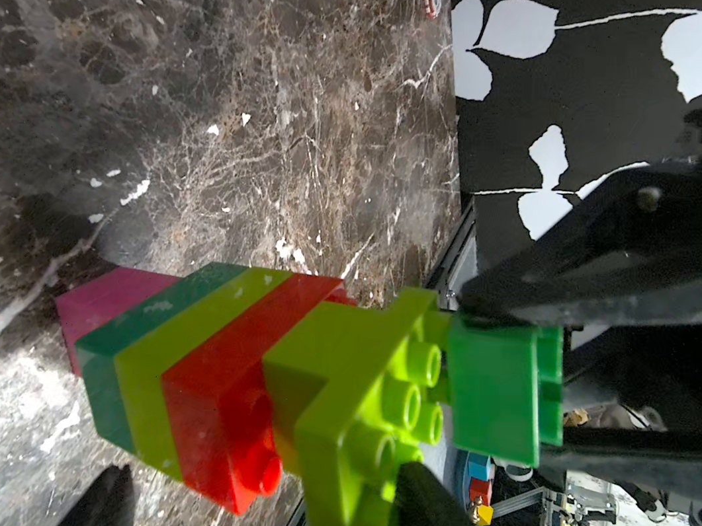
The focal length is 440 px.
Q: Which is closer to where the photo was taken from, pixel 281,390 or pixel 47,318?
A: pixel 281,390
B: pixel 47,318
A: A
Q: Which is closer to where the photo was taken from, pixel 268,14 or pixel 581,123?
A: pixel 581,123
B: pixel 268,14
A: B
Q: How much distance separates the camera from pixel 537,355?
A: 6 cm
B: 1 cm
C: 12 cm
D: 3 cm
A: C
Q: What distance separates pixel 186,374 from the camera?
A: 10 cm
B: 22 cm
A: A
